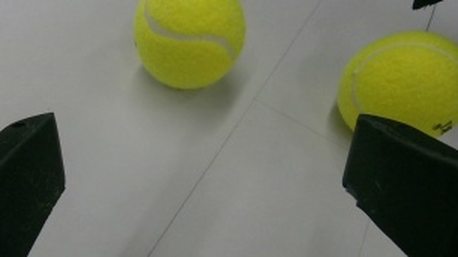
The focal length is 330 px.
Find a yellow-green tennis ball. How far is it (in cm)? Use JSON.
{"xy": [188, 15], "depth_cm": 16.5}
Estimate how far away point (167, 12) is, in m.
0.166
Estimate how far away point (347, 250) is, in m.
0.171
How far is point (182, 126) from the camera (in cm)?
20.0
